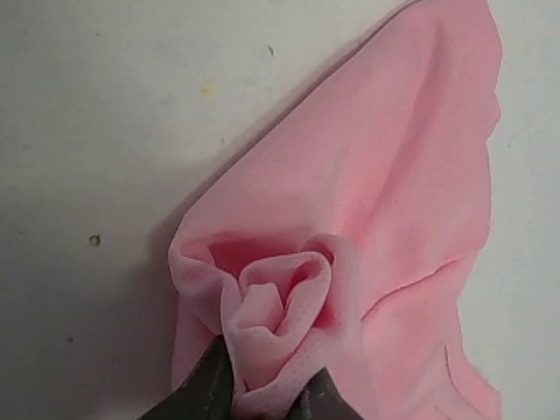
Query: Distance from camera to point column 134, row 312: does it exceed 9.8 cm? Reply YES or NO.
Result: YES
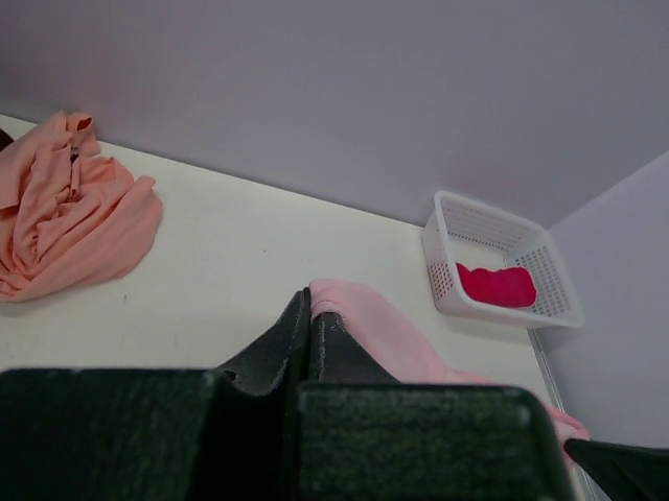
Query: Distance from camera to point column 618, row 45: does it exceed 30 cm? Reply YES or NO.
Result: YES
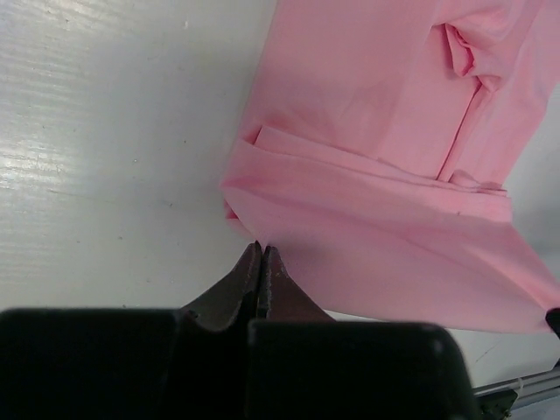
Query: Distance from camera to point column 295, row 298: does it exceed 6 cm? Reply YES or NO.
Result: YES
